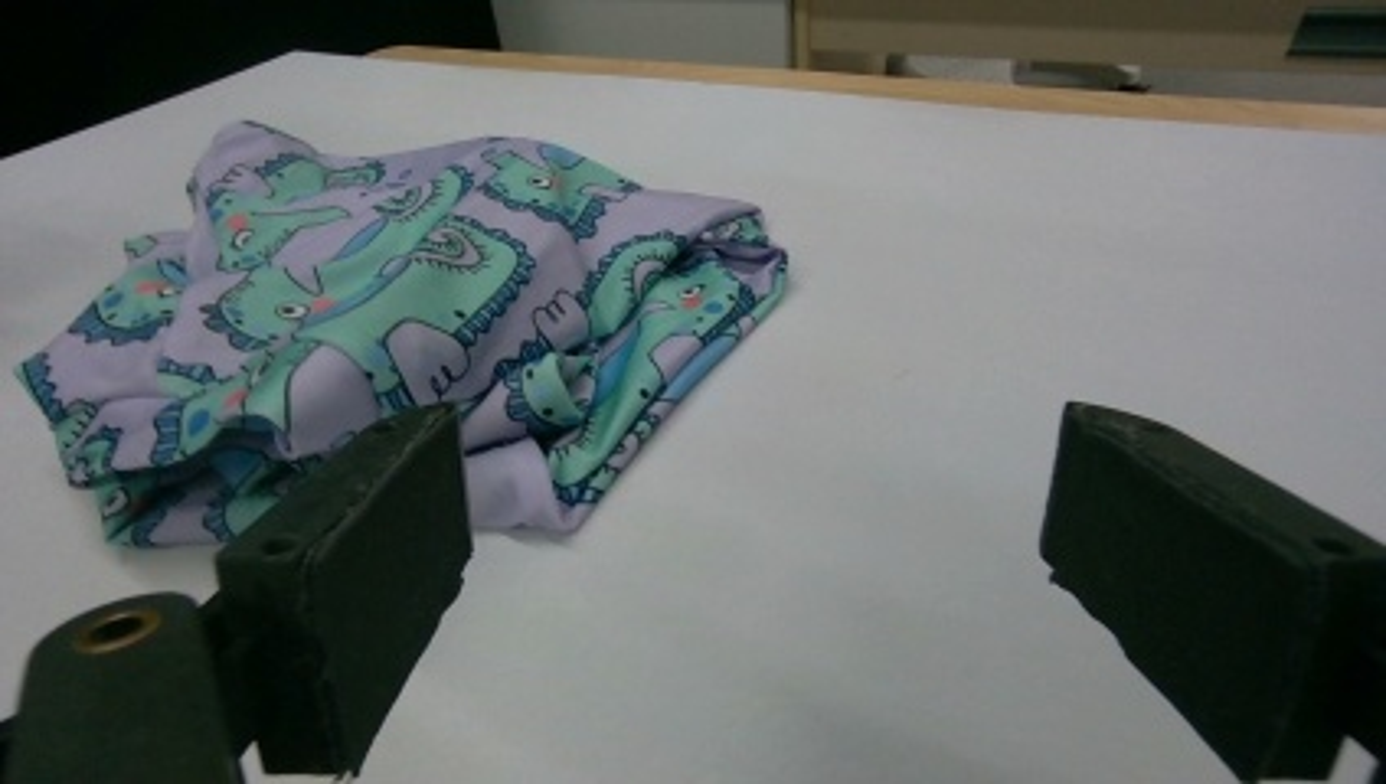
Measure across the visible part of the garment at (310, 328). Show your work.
True size ≈ 21.3 cm
Endpoints: (52, 340), (774, 309)
Apparent size = √((774 - 52)² + (340 - 309)²) = 723 px
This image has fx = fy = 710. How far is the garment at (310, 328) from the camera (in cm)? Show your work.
Depth = focal length × true size / apparent size = 710 × 21.3 / 723 = 20.9 cm
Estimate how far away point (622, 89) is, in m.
0.443
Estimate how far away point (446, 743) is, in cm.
14.2
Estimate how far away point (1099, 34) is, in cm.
117.6
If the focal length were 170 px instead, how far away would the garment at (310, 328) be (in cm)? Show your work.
Depth = focal length × true size / apparent size = 170 × 21.3 / 723 = 5.0 cm
